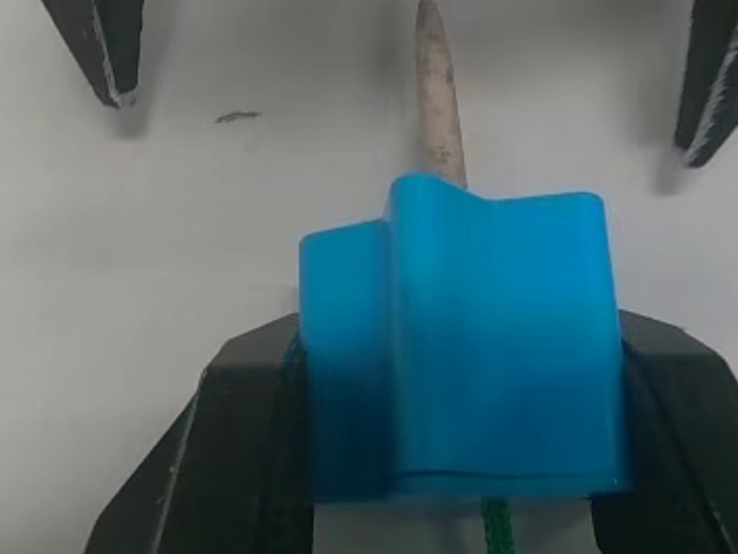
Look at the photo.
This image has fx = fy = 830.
What's the z-distance of the spot at (239,348) from the camera, in inches?
3.3 inches
I'd like the distance from the camera to the spot at (644,99). Report lengths in inches.
4.4 inches
Q: distance between the spot at (239,348) and the spot at (400,47), in inches?
2.1 inches
The spot at (19,272) is how far from the camera, in inches?
4.2 inches
What's the z-distance of the spot at (469,383) from the camera, in inches?
2.9 inches
please estimate depth for the spot at (120,178)
Report lengths in inches.
4.4 inches
depth from camera for the spot at (226,57)
Report lengths in inches.
4.6 inches
From this vantage point, how far off is the spot at (400,47), in inches?
4.5 inches
